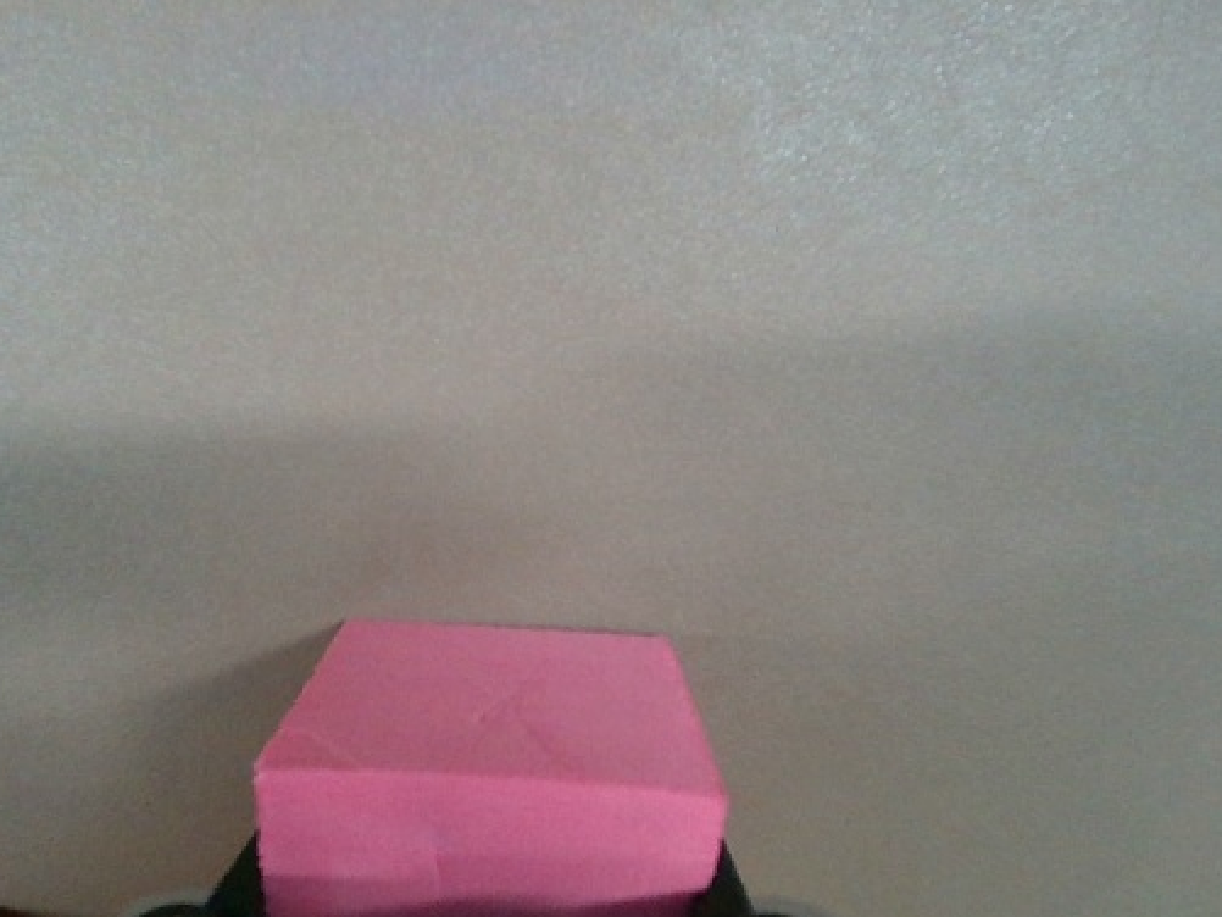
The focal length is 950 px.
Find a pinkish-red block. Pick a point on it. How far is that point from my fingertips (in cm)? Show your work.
Where the fingertips would meet: pixel (494, 872), depth ≈ 16.4 cm
Pinkish-red block: pixel (489, 803), depth ≈ 11.7 cm
Forward = object depth - fingertip depth = 11.7 - 16.4 = -4.7 cm
Right of the fingertips ≈ 0.2 cm
Down from the fingertips ≈ -2.7 cm
Straight-line distance = √(forward² + right² + down²) = √((-4.7)² + 0.2² + (-2.7)²) = 5.4 cm
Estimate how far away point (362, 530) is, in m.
0.168
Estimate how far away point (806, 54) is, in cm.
15.4
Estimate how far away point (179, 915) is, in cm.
11.5
